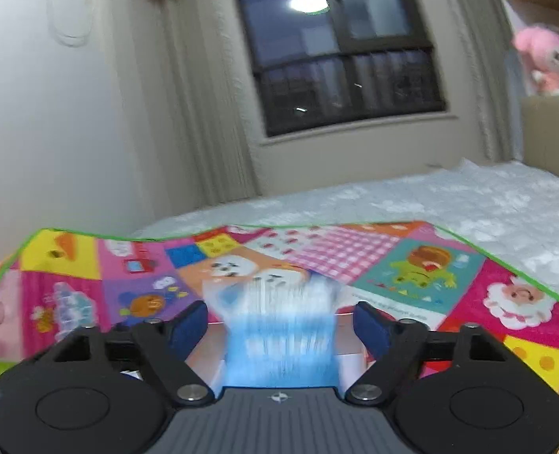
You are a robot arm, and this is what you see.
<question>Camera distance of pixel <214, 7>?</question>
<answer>Roughly 170.7 cm.</answer>
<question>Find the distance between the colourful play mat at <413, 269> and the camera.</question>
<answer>Roughly 48.9 cm.</answer>
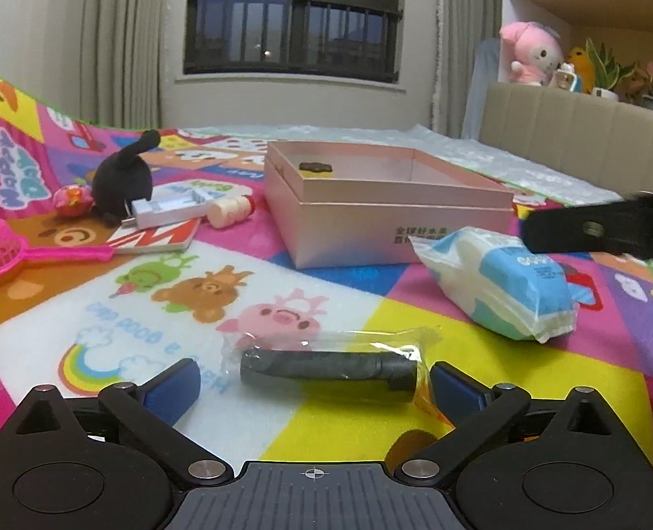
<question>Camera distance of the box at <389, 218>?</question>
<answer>Roughly 26.6 cm.</answer>
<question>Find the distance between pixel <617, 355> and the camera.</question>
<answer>Roughly 18.4 cm.</answer>
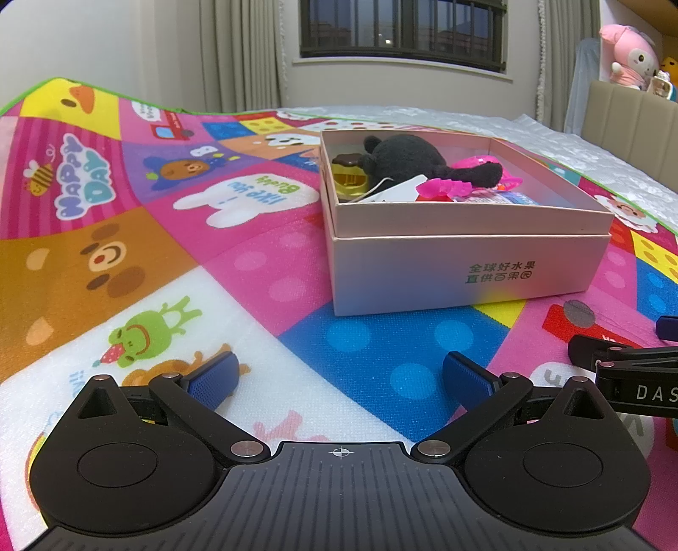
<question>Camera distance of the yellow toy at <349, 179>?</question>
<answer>Roughly 26.5 cm.</answer>
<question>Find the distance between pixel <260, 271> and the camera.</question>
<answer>Roughly 21.5 cm.</answer>
